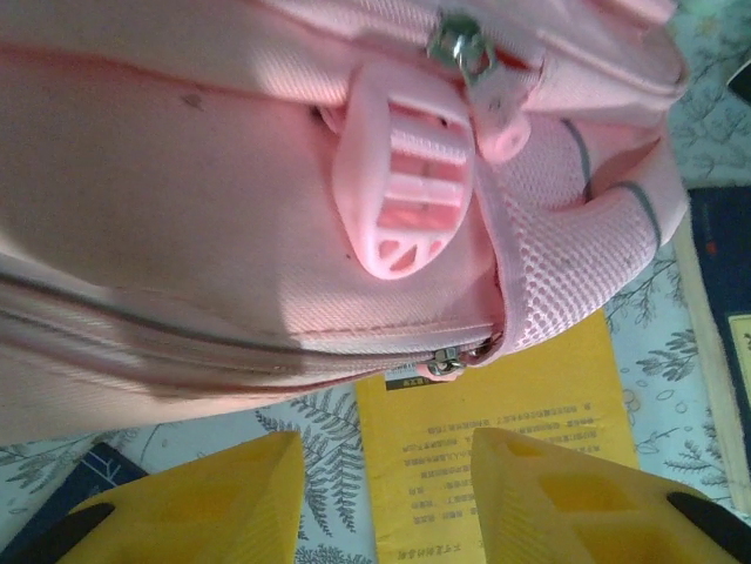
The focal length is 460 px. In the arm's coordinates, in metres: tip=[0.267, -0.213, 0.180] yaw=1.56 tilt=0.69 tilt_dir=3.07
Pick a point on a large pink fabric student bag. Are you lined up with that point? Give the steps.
Large pink fabric student bag: at (309, 255)
Spot straight below the gripper: (371, 416)
Error right in the picture ≈ -0.015 m
Error up in the picture ≈ 0.038 m
Picture right, in the arm's axes = (cos(yaw), sin(yaw)) = (cos(1.56), sin(1.56)) = (0.011, 1.000)
Picture up, in the arm's axes = (-sin(yaw), cos(yaw)) = (-1.000, 0.011)
Move = error right × picture right + error up × picture up = -0.015 × (0.011, 1.000) + 0.038 × (-1.000, 0.011) = (-0.038, -0.015) m
Goal = tip + move = (0.267, -0.213) + (-0.038, -0.015) = (0.229, -0.228) m
Distance to move = √((-0.038)² + (-0.015)²) = 0.041 m
Lined up (within 0.02 m)? 0.041 ≥ 0.02, so no
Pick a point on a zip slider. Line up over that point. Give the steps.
Zip slider: at (460, 46)
Spot straight below the gripper: (371, 416)
Error right in the picture ≈ 0.015 m
Error up in the picture ≈ 0.082 m
Picture right, in the arm's axes = (cos(yaw), sin(yaw)) = (cos(1.56), sin(1.56)) = (0.011, 1.000)
Picture up, in the arm's axes = (-sin(yaw), cos(yaw)) = (-1.000, 0.011)
Move = error right × picture right + error up × picture up = 0.015 × (0.011, 1.000) + 0.082 × (-1.000, 0.011) = (-0.082, 0.016) m
Goal = tip + move = (0.267, -0.213) + (-0.082, 0.016) = (0.185, -0.197) m
Distance to move = √((-0.082)² + 0.016²) = 0.084 m
Lined up already (within 0.02 m)? 0.084 ≥ 0.02, so no
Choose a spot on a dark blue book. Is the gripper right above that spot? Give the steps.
Dark blue book: at (102, 470)
Spot straight below the gripper: (371, 416)
Error right in the picture ≈ -0.143 m
Error up in the picture ≈ -0.028 m
Picture right, in the arm's axes = (cos(yaw), sin(yaw)) = (cos(1.56), sin(1.56)) = (0.011, 1.000)
Picture up, in the arm's axes = (-sin(yaw), cos(yaw)) = (-1.000, 0.011)
Move = error right × picture right + error up × picture up = -0.143 × (0.011, 1.000) + (-0.028) × (-1.000, 0.011) = (0.026, -0.143) m
Goal = tip + move = (0.267, -0.213) + (0.026, -0.143) = (0.293, -0.356) m
Distance to move = √(0.026² + (-0.143)²) = 0.145 m
Lined up (within 0.02 m)? 0.145 ≥ 0.02, so no
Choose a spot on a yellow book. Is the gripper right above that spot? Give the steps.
Yellow book: at (554, 393)
Spot straight below the gripper: (371, 416)
Error right in the picture ≈ 0.099 m
Error up in the picture ≈ 0.011 m
Picture right, in the arm's axes = (cos(yaw), sin(yaw)) = (cos(1.56), sin(1.56)) = (0.011, 1.000)
Picture up, in the arm's axes = (-sin(yaw), cos(yaw)) = (-1.000, 0.011)
Move = error right × picture right + error up × picture up = 0.099 × (0.011, 1.000) + 0.011 × (-1.000, 0.011) = (-0.010, 0.099) m
Goal = tip + move = (0.267, -0.213) + (-0.010, 0.099) = (0.257, -0.114) m
Distance to move = √((-0.010)² + 0.099²) = 0.100 m
Lined up (within 0.02 m)? 0.100 ≥ 0.02, so no
